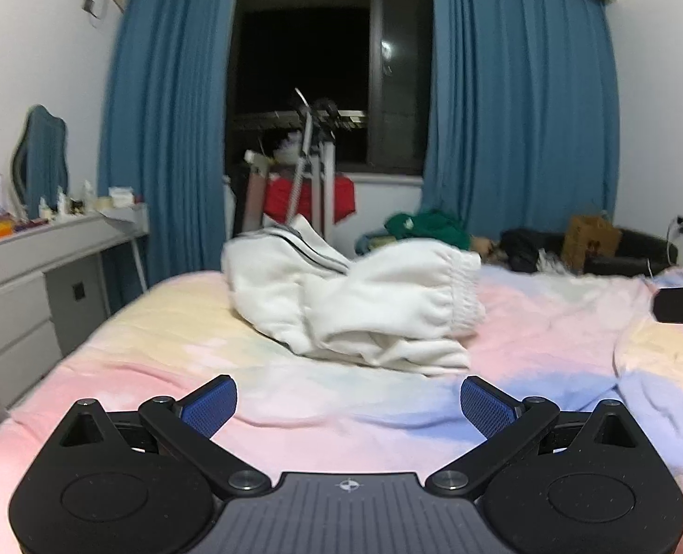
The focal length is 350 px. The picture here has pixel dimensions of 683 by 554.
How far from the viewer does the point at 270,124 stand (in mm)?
2042

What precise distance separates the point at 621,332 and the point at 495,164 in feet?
4.817

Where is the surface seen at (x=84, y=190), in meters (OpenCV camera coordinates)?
(-1.362, -0.472, 1.441)

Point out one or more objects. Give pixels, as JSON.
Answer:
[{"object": "bed", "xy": [160, 344]}]

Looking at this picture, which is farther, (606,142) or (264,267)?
(606,142)

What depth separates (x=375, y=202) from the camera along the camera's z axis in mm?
1848

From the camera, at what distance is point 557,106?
1.623 metres

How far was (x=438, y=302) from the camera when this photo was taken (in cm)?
40.2

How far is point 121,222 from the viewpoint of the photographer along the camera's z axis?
57.16 inches

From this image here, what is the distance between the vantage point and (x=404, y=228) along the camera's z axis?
1.485 meters

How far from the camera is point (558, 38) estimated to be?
1.466 m

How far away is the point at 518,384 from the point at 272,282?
338 millimetres

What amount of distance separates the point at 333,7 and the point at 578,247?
2061 mm

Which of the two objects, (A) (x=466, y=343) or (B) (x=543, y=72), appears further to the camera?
(B) (x=543, y=72)

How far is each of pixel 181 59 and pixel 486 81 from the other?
1705mm

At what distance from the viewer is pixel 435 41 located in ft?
4.963

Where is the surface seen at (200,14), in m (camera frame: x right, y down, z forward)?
(-0.829, -1.532, 1.478)
